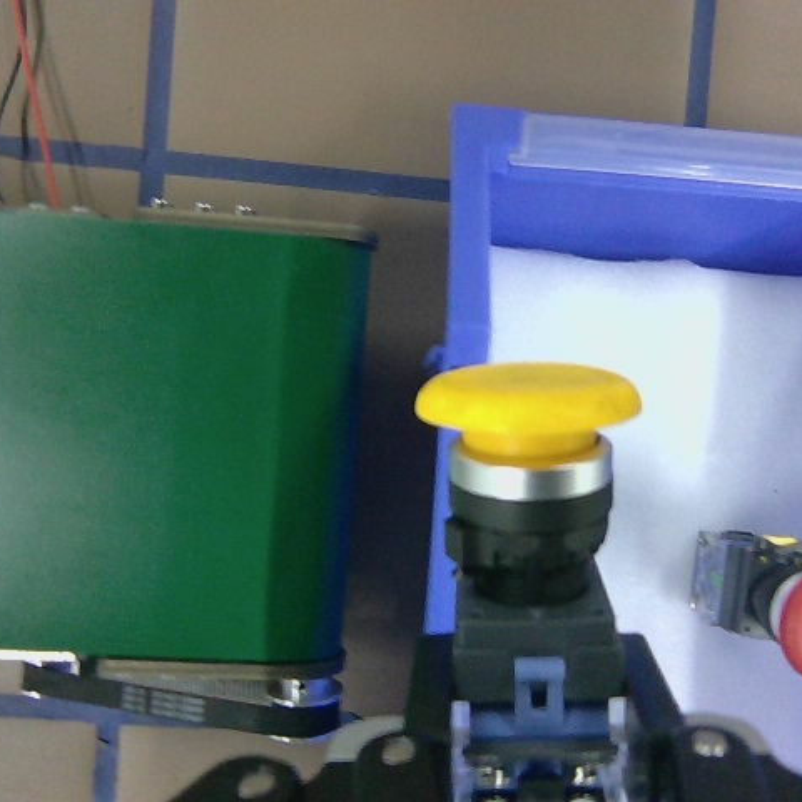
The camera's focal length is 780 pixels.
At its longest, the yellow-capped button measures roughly 4.0 centimetres.
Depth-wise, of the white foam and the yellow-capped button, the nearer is the yellow-capped button.
